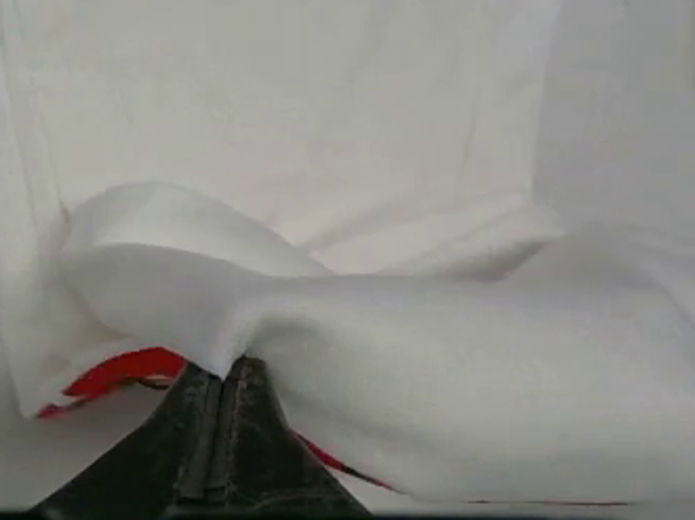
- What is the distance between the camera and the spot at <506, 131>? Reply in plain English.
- In camera coordinates, the spot at <506, 131> has a depth of 40.9 centimeters.
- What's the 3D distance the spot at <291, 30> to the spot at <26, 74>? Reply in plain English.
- The vector from the spot at <291, 30> to the spot at <26, 74> has a length of 11.3 centimeters.
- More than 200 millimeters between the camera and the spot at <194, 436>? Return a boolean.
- false
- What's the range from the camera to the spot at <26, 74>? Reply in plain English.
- The distance between the lens and the spot at <26, 74> is 30.1 centimeters.
